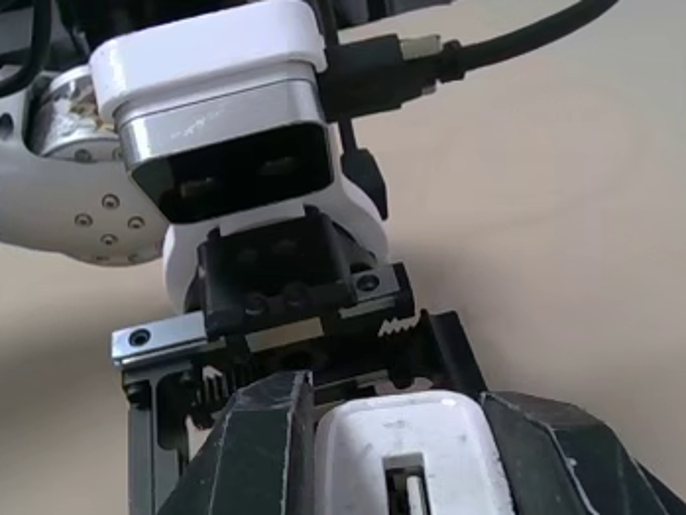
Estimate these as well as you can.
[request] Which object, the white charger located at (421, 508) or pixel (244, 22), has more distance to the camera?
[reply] Pixel (244, 22), it's more distant.
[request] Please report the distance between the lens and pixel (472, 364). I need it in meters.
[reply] About 0.193 meters.
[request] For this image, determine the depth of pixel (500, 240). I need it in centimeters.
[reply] Somewhere near 33.0 centimeters.
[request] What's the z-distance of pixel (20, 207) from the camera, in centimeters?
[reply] About 25.0 centimeters from the camera.
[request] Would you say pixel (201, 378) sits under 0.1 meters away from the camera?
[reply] No
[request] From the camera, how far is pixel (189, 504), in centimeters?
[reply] I'd estimate 6.9 centimeters.
